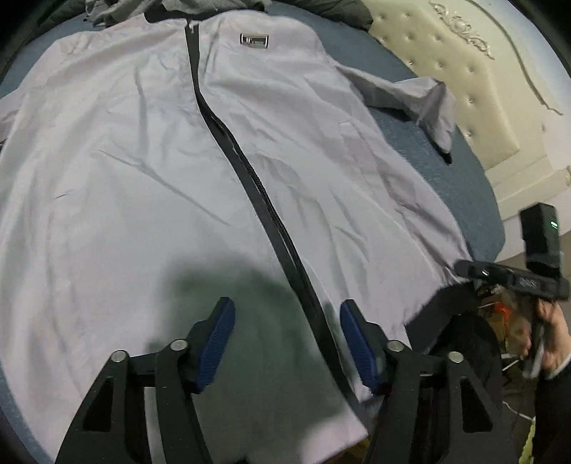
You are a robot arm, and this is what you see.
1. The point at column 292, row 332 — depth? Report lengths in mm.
137 mm.
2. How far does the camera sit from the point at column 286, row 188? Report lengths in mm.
165 mm.
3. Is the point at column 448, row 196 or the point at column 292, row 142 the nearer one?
The point at column 292, row 142.
